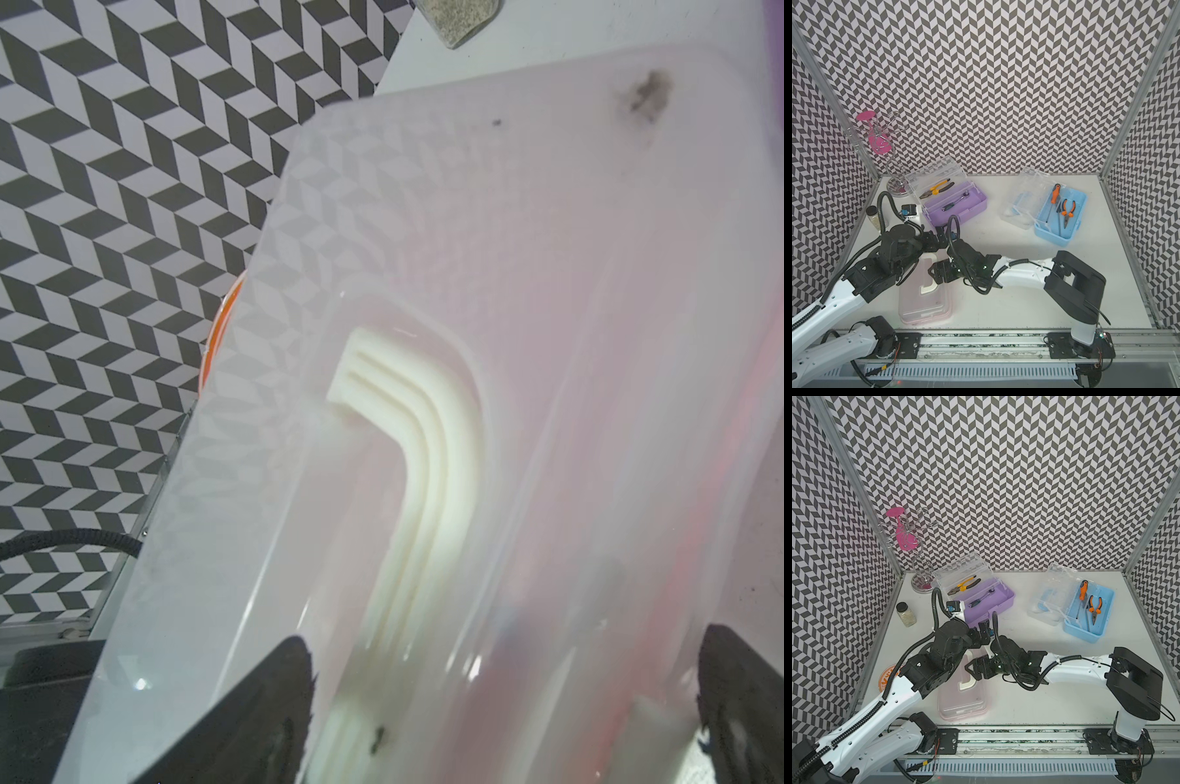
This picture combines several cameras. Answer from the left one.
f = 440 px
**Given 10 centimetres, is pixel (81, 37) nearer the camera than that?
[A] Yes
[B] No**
[B] No

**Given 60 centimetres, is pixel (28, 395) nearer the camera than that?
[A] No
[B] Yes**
[B] Yes

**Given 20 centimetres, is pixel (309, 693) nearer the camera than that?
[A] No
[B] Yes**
[B] Yes

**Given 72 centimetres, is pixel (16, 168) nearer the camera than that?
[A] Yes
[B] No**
[A] Yes

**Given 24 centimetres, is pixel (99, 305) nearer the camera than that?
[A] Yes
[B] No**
[B] No

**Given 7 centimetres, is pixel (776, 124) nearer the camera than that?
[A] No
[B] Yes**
[A] No

